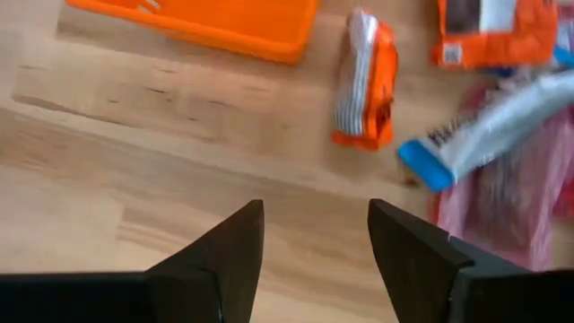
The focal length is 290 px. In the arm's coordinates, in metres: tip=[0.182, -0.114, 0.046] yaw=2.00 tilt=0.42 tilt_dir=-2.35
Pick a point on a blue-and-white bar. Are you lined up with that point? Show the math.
Blue-and-white bar: at (489, 130)
Spot straight below the gripper: (327, 196)
Gap right in the image ≈ 0.077 m
Gap up in the image ≈ 0.034 m
Image right, in the arm's axes = (cos(yaw), sin(yaw)) = (cos(2.00), sin(2.00)) = (-0.416, 0.909)
Image up, in the arm's axes = (-sin(yaw), cos(yaw)) = (-0.909, -0.416)
Move = gap right × image right + gap up × image up = 0.077 × (-0.416, 0.909) + 0.034 × (-0.909, -0.416) = (-0.063, 0.056) m
Target = tip + move = (0.182, -0.114) + (-0.063, 0.056) = (0.119, -0.058) m
Distance to move = √((-0.063)² + 0.056²) = 0.084 m
Lined up (within 0.02 m)? 0.084 ≥ 0.02, so no
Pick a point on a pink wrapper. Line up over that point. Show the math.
Pink wrapper: at (502, 192)
Spot straight below the gripper: (327, 196)
Gap right in the image ≈ 0.091 m
Gap up in the image ≈ 0.004 m
Image right, in the arm's axes = (cos(yaw), sin(yaw)) = (cos(2.00), sin(2.00)) = (-0.416, 0.909)
Image up, in the arm's axes = (-sin(yaw), cos(yaw)) = (-0.909, -0.416)
Move = gap right × image right + gap up × image up = 0.091 × (-0.416, 0.909) + 0.004 × (-0.909, -0.416) = (-0.041, 0.081) m
Target = tip + move = (0.182, -0.114) + (-0.041, 0.081) = (0.141, -0.033) m
Distance to move = √((-0.041)² + 0.081²) = 0.091 m
Lined up to begin with (within 0.02 m)? 0.091 ≥ 0.02, so no
